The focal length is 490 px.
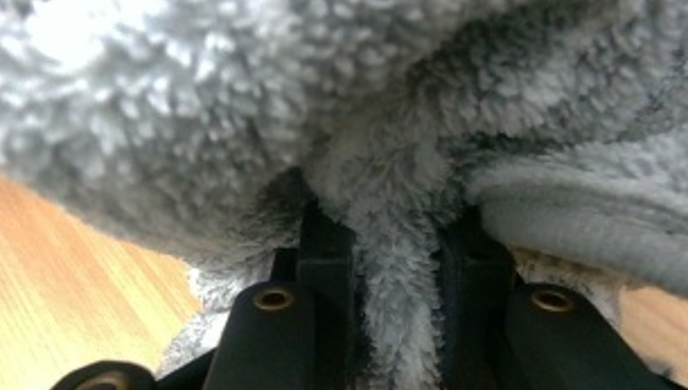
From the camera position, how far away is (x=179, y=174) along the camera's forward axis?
0.213 ft

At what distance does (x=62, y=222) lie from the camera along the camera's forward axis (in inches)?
8.44

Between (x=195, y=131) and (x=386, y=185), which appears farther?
(x=386, y=185)

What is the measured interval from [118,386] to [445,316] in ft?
0.167

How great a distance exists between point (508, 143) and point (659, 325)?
0.114 m

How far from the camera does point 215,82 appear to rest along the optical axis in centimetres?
6.0

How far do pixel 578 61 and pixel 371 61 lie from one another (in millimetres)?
32

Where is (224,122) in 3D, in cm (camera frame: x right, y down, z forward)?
(-1.5, -0.9, 6.2)

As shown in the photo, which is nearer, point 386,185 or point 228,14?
point 228,14

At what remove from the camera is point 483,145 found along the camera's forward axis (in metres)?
0.081

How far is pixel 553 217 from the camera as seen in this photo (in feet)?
0.262

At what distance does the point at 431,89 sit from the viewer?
7.3cm

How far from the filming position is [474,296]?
0.253ft

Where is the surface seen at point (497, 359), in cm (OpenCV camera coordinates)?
(2.4, 2.5, 7.5)

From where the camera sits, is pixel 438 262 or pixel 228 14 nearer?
pixel 228 14

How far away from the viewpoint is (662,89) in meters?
0.076

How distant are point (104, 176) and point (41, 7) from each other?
0.076ft

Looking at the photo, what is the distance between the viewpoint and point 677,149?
7.3 centimetres

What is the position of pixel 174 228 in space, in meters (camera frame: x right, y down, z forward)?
(-0.025, 0.005, 0.072)
